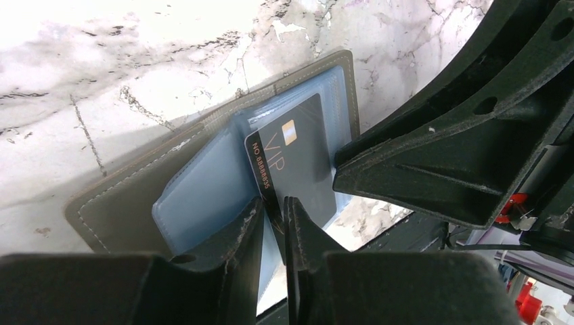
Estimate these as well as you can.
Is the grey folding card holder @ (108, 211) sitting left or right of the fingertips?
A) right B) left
B

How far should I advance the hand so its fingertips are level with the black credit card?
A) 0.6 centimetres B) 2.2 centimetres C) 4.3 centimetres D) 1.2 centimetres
B

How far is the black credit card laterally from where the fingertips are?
0.6 centimetres to the right

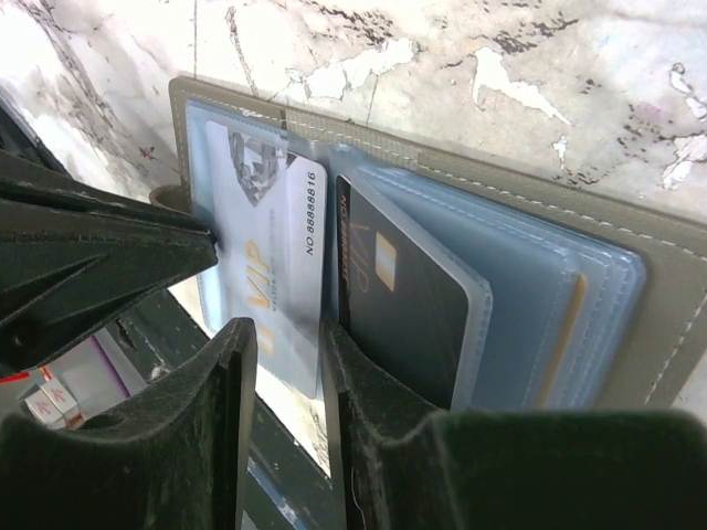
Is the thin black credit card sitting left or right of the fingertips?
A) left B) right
B

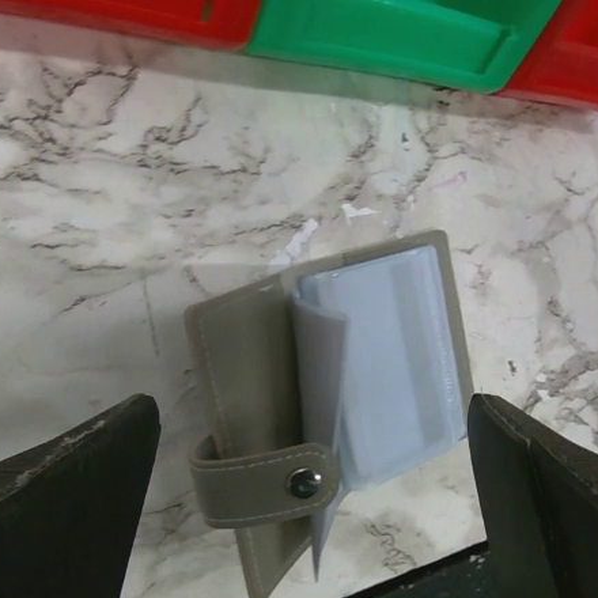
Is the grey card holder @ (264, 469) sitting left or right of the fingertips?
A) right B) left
B

